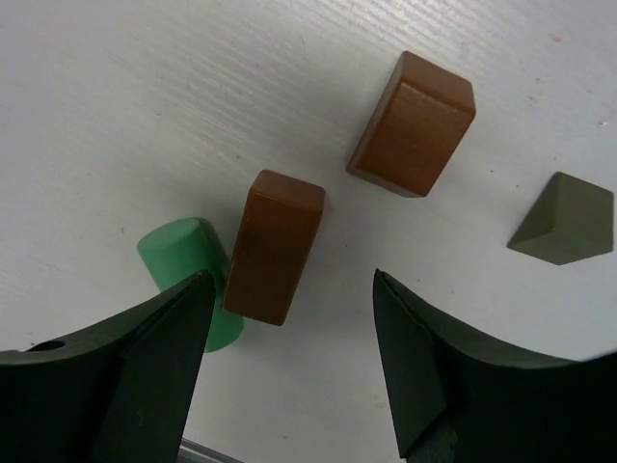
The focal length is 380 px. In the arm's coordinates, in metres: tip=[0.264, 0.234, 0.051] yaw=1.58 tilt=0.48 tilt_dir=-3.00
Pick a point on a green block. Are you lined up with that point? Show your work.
Green block: pixel (566, 229)
Going straight down, the gripper lands at: (294, 270)
Offset right in the picture ≈ 0.110 m
Offset up in the picture ≈ 0.019 m
Picture right, in the arm's axes = (cos(yaw), sin(yaw)) = (cos(1.58), sin(1.58)) = (-0.009, 1.000)
Picture up, in the arm's axes = (-sin(yaw), cos(yaw)) = (-1.000, -0.009)
Move = offset right × picture right + offset up × picture up = 0.110 × (-0.009, 1.000) + 0.019 × (-1.000, -0.009) = (-0.020, 0.110) m
Goal = tip + move = (0.264, 0.234) + (-0.020, 0.110) = (0.244, 0.344) m
Length of the move = √((-0.020)² + 0.110²) = 0.112 m
Lined up (within 0.02 m)? 0.112 ≥ 0.02, so no
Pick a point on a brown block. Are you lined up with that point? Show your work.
Brown block: pixel (283, 207)
Going straight down, the gripper lands at: (294, 270)
Offset right in the picture ≈ -0.004 m
Offset up in the picture ≈ 0.028 m
Picture right, in the arm's axes = (cos(yaw), sin(yaw)) = (cos(1.58), sin(1.58)) = (-0.009, 1.000)
Picture up, in the arm's axes = (-sin(yaw), cos(yaw)) = (-1.000, -0.009)
Move = offset right × picture right + offset up × picture up = -0.004 × (-0.009, 1.000) + 0.028 × (-1.000, -0.009) = (-0.028, -0.004) m
Goal = tip + move = (0.264, 0.234) + (-0.028, -0.004) = (0.236, 0.230) m
Length of the move = √((-0.028)² + (-0.004)²) = 0.028 m
Lined up (within 0.02 m)? 0.028 ≥ 0.02, so no
